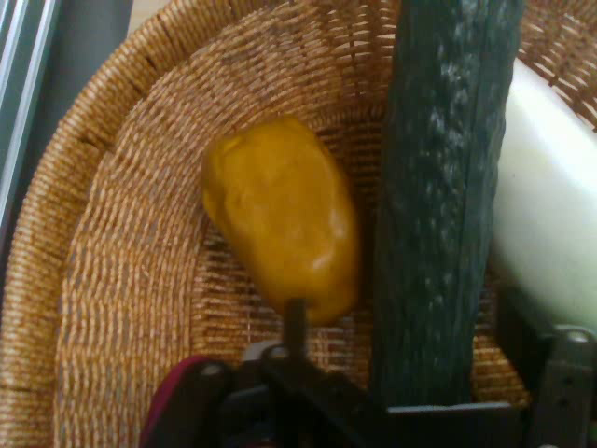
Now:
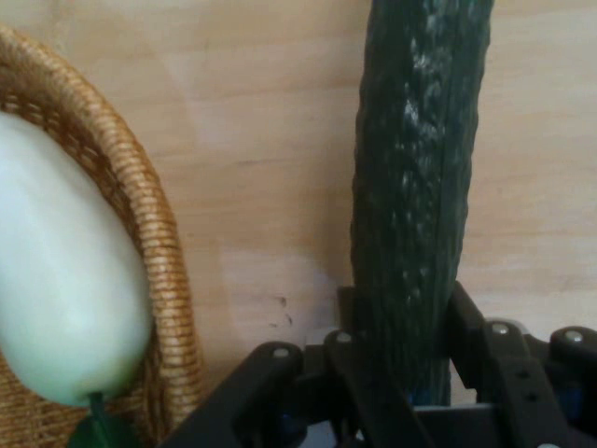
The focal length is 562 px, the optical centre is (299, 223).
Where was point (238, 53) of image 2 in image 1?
out of view
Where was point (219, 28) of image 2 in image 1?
out of view
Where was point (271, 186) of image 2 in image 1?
out of view
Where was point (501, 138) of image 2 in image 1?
out of view
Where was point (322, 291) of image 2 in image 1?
out of view
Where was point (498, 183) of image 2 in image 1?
out of view
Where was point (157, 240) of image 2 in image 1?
out of view
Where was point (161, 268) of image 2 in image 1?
out of view
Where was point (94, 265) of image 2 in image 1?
out of view
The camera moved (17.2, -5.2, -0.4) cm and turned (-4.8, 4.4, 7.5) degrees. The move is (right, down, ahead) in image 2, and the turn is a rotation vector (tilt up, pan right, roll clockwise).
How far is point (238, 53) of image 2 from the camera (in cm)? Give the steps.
In image 1: out of view, so can't triangulate
Depth ≈ 25.2 cm
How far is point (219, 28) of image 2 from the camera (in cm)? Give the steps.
In image 1: out of view, so can't triangulate
Depth ≈ 25.4 cm
